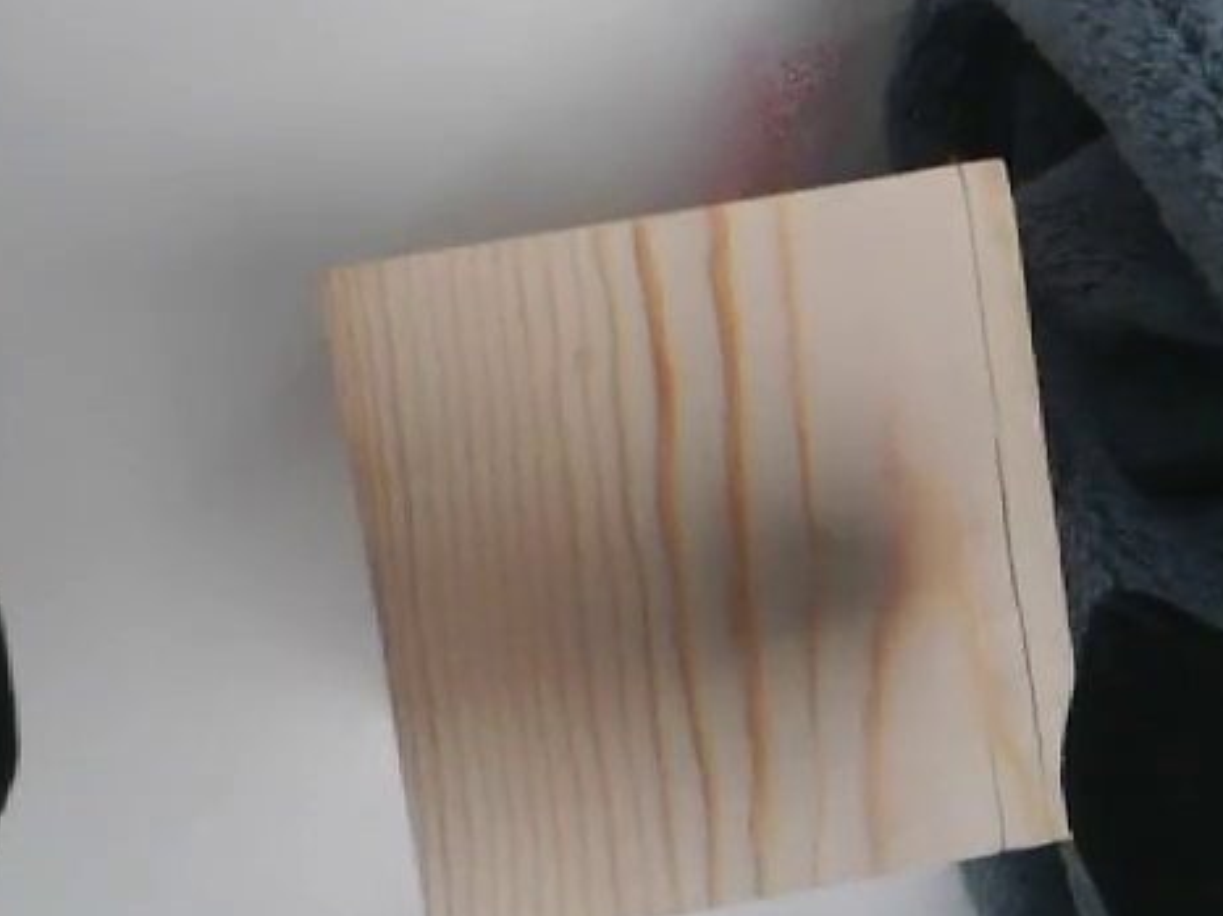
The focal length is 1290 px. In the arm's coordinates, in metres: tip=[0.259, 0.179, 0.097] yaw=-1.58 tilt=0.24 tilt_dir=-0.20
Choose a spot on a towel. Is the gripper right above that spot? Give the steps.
Towel: at (1153, 56)
Going straight down, the gripper lands at: (524, 652)
Offset right in the image ~ 0.070 m
Offset up in the image ~ 0.069 m
Image right, in the arm's axes = (cos(yaw), sin(yaw)) = (cos(-1.58), sin(-1.58)) = (-0.009, -1.000)
Image up, in the arm's axes = (-sin(yaw), cos(yaw)) = (1.000, -0.009)
Move = offset right * image right + offset up * image up = 0.070 * (-0.009, -1.000) + 0.069 * (1.000, -0.009) = (0.068, -0.071) m
Target = tip + move = (0.259, 0.179) + (0.068, -0.071) = (0.327, 0.108) m
Distance to move = sqrt(0.068**2 + (-0.071)**2) = 0.098 m
Lined up (within 0.02 m)? 0.098 >= 0.02, so no
